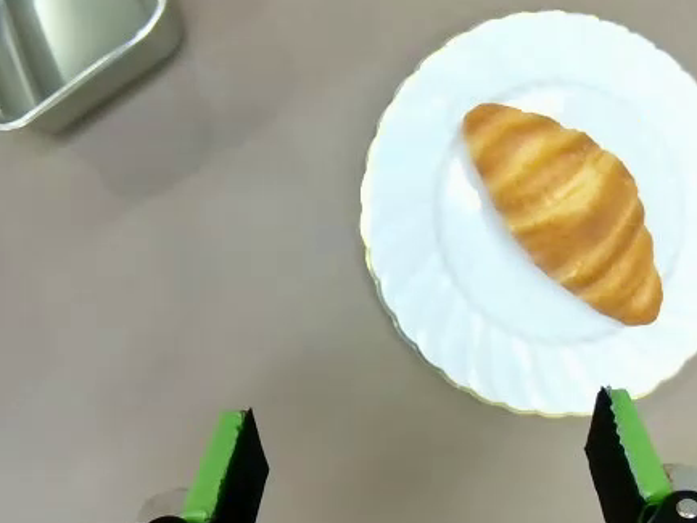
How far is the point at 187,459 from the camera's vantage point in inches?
12.80

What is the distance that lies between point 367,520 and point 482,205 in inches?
7.59

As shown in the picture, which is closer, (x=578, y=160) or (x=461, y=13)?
(x=578, y=160)

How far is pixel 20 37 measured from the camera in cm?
32.5

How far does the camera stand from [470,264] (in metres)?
0.306

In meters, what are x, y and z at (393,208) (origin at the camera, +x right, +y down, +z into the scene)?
(0.023, -0.028, 0.304)

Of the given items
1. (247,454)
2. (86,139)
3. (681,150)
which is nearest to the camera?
(247,454)

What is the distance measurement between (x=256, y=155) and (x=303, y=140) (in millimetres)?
27

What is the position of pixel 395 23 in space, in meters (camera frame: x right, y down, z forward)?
(0.026, -0.136, 0.315)

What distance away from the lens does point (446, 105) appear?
30.3 cm

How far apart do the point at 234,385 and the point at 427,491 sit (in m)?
0.127

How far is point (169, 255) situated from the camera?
1.061ft

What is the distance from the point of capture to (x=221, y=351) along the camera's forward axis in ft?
1.058

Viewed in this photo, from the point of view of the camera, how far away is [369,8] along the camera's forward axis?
0.315 metres

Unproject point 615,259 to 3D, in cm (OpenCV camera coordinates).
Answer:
(13.6, -0.1, 27.7)

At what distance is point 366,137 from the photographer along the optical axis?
316mm

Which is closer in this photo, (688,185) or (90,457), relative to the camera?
(688,185)

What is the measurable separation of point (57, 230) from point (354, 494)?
237 mm

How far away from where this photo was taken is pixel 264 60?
0.319m

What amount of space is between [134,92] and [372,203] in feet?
0.519

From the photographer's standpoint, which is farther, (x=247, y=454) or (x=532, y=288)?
(x=532, y=288)

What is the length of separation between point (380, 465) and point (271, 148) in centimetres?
18.9

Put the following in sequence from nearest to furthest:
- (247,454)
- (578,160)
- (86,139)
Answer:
(247,454) < (578,160) < (86,139)
